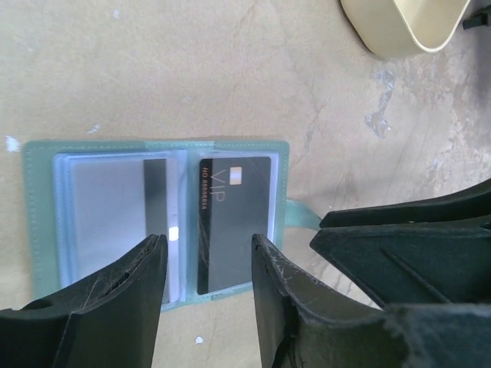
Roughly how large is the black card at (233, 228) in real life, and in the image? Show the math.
Physical size ≈ 8.5 cm
Edges: (233, 285), (235, 157)
Size in the image = √((235 - 233)² + (285 - 157)²) = 128 px
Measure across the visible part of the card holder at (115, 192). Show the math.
Physical size ≈ 16.1 cm
Edges: (28, 225), (283, 225)
Size in the image = 283 - 28 = 255 px
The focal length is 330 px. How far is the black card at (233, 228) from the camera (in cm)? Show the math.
Depth = focal length × physical size / size in the image = 330 × 8.5 / 128 = 21.9 cm
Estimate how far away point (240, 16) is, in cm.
20.2
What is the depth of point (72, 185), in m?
0.16
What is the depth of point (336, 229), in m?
0.18
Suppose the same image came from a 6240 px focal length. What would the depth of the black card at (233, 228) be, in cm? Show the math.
Depth = focal length × physical size / size in the image = 6240 × 8.5 / 128 = 414.4 cm
